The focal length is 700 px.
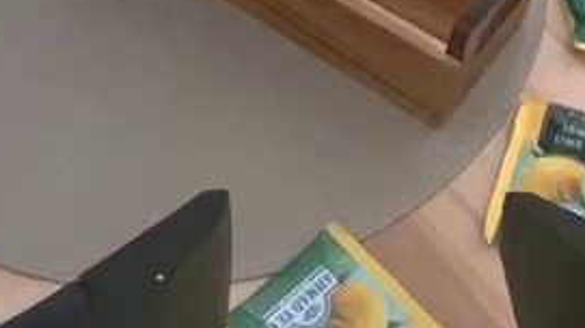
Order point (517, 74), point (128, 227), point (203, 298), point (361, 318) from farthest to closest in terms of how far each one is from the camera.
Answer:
point (517, 74), point (128, 227), point (361, 318), point (203, 298)

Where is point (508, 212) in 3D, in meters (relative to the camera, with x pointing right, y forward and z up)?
(0.032, 0.105, -0.007)

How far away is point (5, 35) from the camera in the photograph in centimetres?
35.0

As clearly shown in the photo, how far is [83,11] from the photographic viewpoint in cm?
35.5

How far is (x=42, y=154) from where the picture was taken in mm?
319

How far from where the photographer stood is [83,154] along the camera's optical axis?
12.51 inches

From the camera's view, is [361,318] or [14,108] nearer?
[361,318]

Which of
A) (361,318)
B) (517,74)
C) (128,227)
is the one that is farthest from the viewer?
(517,74)

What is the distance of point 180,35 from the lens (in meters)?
0.345

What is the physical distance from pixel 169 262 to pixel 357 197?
22.7 centimetres

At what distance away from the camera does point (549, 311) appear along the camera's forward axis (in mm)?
91

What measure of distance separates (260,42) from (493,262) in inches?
5.90

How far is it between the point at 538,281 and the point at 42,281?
242 millimetres

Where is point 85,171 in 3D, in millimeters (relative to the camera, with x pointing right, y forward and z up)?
(-92, 314, -3)

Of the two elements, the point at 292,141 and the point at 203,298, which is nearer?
the point at 203,298

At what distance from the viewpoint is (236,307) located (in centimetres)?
28.2

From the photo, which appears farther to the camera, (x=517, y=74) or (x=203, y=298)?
(x=517, y=74)

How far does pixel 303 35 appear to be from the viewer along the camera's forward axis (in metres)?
0.331

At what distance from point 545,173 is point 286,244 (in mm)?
116

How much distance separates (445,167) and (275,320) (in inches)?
3.90

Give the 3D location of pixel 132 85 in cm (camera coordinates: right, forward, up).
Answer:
(-7.6, 33.3, 3.8)

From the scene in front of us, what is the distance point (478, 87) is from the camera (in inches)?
12.83
